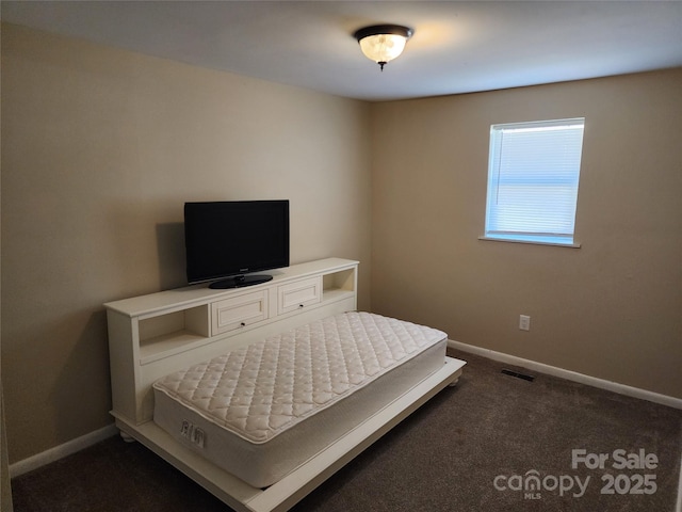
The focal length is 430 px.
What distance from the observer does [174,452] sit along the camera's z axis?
2.21m

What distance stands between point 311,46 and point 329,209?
1787mm

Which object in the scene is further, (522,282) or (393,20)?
(522,282)

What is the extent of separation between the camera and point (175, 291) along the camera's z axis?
282cm

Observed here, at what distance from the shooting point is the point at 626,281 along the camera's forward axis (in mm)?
3160

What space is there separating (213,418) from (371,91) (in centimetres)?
283

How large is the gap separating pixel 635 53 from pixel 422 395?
2.39m

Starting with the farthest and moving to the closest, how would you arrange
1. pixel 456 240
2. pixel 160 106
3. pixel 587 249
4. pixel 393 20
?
pixel 456 240
pixel 587 249
pixel 160 106
pixel 393 20

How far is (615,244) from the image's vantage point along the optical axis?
10.4 ft

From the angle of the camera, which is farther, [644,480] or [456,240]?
[456,240]

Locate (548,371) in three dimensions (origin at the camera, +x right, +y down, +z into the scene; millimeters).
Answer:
(1702, 950, 3568)

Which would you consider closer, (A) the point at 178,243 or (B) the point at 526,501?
(B) the point at 526,501

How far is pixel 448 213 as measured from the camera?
13.1ft

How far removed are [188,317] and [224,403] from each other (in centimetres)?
93

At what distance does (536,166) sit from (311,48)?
208 cm

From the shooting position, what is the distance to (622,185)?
10.2 ft

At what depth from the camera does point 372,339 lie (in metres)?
3.03

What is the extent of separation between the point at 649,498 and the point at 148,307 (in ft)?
9.23

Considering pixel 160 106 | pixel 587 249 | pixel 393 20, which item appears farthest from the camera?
pixel 587 249

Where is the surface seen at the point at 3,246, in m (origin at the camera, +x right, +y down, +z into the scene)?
(-1.70, -0.05, 2.19)

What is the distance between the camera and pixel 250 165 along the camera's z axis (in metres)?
3.31

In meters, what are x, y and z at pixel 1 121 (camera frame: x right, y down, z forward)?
(-1.67, -0.66, 2.13)

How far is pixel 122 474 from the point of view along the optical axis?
233cm
